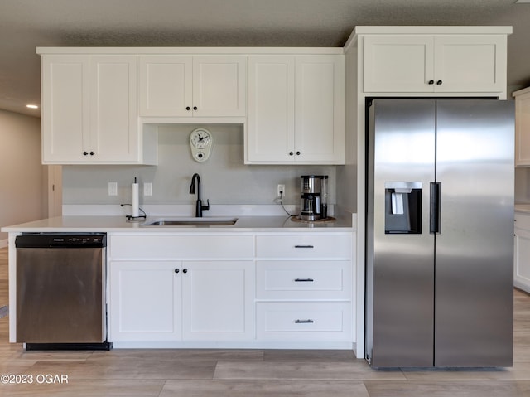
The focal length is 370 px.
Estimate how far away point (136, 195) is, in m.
3.002
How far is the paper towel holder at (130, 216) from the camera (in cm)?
303.9
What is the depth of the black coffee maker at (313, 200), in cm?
295.3
